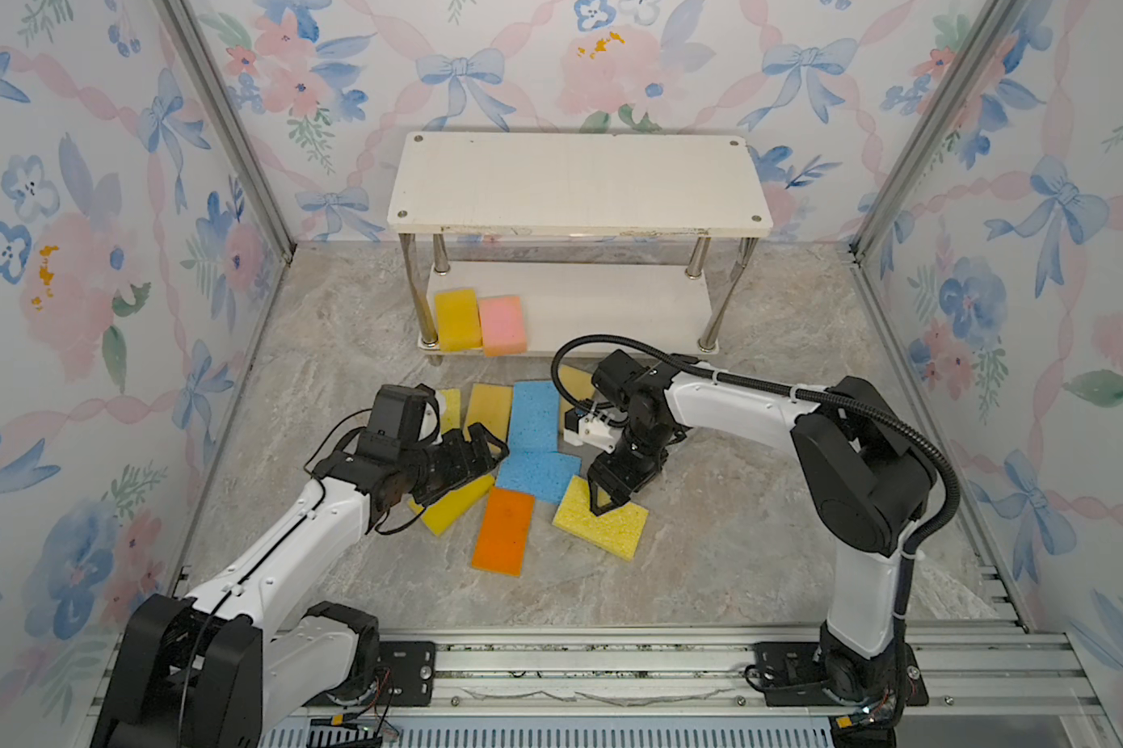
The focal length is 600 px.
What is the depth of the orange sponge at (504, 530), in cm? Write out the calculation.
Actual size ≈ 11.4 cm
Endpoints: (495, 570), (512, 489)
Apparent size = √((512 - 495)² + (570 - 489)²) = 83 px
Distance = focal length × actual size / apparent size = 600 × 11.4 / 83 = 82.4 cm
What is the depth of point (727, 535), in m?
0.87
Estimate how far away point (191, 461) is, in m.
0.95
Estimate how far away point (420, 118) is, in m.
1.04
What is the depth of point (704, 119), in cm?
105.3
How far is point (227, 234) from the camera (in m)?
1.06
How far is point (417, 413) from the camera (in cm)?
70.0
